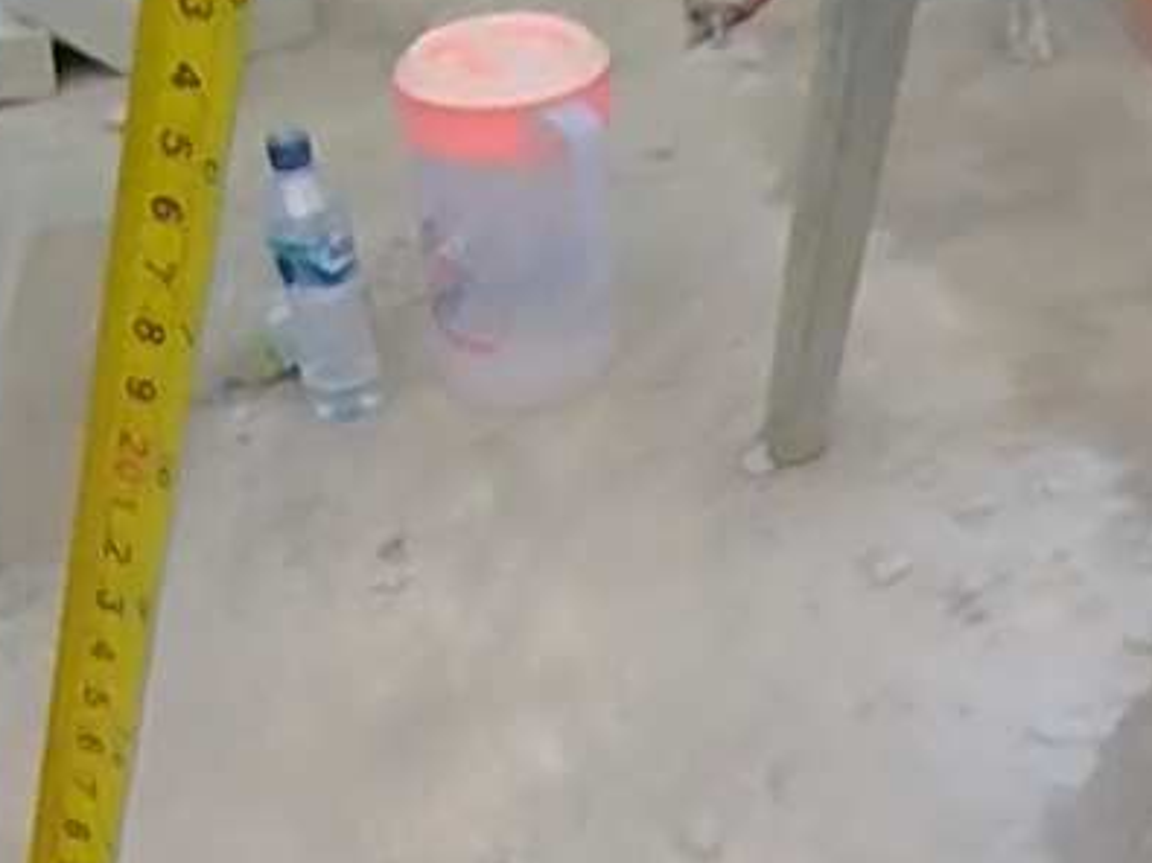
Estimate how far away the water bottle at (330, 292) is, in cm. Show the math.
Edge pixels: (287, 129), (343, 421)
True size ≈ 22.5 cm
Size in pixels = √((343 − 287)² + (421 − 129)²) = 297 px
Focal length ≈ 1750 px
Distance from the camera = focal length × true size ÷ size in pixels = 1750 × 22.5 ÷ 297 = 132.6 cm
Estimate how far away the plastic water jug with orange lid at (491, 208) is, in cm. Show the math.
Edge pixels: (501, 11), (508, 404)
True size ≈ 29.8 cm
Size in pixels = √((508 − 501)² + (404 − 11)²) = 393 px
Distance from the camera = focal length × true size ÷ size in pixels = 1750 × 29.8 ÷ 393 = 132.7 cm
